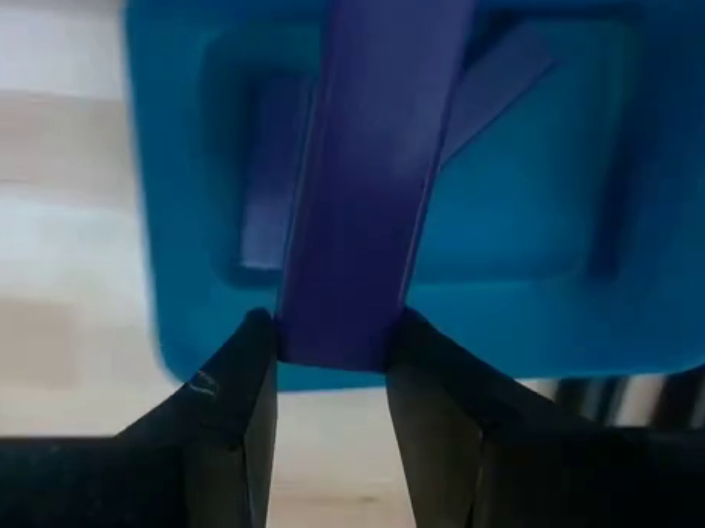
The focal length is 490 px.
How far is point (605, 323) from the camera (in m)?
0.19
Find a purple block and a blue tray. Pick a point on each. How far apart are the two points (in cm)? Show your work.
Purple block: at (397, 29), depth ~ 8.1 cm
Blue tray: at (602, 201), depth ~ 20.9 cm
Offset in the image plane ~ 11.6 cm
Depth offset = 20.9 - 8.1 = 12.8 cm
Distance = sqrt(offset in the image plane**2 + depth offset**2) = sqrt(11.6**2 + 12.8**2) = 17.3 cm
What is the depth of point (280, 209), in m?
0.19
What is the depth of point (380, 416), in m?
0.24
